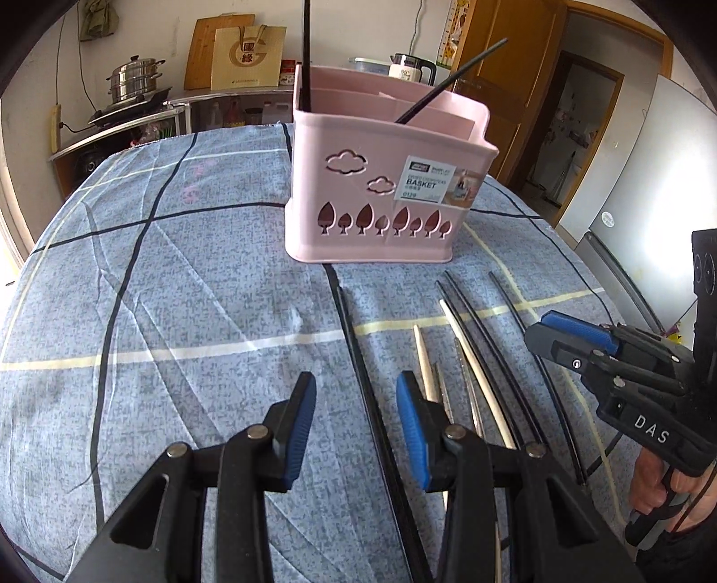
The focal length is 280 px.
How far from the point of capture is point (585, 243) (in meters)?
0.723

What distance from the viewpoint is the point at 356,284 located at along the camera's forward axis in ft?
0.631

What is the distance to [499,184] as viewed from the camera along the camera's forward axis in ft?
1.410

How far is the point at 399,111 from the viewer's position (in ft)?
0.535

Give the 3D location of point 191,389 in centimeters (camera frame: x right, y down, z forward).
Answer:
(-8.7, 4.3, 12.4)

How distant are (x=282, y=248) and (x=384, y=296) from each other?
0.293 feet

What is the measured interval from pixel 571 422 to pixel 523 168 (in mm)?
3308

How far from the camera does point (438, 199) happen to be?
7.27 inches

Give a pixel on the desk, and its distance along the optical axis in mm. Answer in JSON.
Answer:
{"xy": [179, 314], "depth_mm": 150}

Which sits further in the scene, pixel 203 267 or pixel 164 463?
pixel 203 267

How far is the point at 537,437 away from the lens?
138 millimetres

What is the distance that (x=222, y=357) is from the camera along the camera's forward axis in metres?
0.140

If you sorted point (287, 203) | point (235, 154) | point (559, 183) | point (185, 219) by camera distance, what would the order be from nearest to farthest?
point (185, 219)
point (287, 203)
point (235, 154)
point (559, 183)

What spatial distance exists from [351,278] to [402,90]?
177 millimetres

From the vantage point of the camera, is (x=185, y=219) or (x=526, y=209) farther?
(x=526, y=209)

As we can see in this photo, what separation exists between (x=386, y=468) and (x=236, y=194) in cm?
27.2

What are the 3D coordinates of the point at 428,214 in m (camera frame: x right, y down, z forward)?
(0.056, -0.071, 0.195)

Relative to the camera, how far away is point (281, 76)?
92.0cm

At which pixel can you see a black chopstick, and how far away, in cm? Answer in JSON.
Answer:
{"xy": [359, 358], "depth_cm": 15.7}
